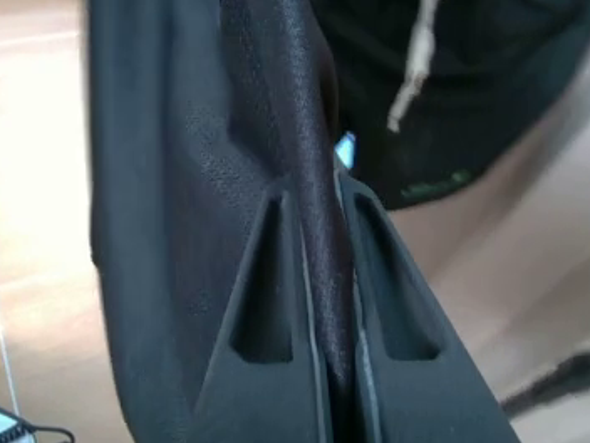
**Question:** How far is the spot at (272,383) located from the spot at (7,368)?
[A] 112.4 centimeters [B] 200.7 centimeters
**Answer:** [A] 112.4 centimeters

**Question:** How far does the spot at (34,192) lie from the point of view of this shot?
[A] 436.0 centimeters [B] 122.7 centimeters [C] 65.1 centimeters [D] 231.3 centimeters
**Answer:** [B] 122.7 centimeters

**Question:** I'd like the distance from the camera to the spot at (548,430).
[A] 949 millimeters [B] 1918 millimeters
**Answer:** [A] 949 millimeters

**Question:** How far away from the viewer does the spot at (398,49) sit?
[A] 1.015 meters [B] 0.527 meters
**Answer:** [B] 0.527 meters

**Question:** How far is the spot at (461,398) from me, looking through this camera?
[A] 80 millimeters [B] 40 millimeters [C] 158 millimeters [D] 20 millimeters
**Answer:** [A] 80 millimeters

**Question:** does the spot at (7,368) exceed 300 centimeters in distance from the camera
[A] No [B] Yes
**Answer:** [A] No

